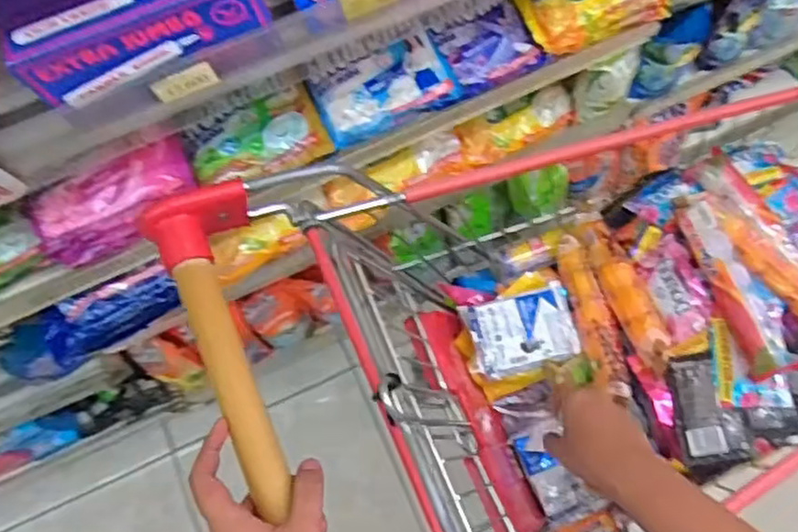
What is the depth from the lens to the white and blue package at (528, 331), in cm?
75.6
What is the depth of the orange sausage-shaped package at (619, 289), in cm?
74.6
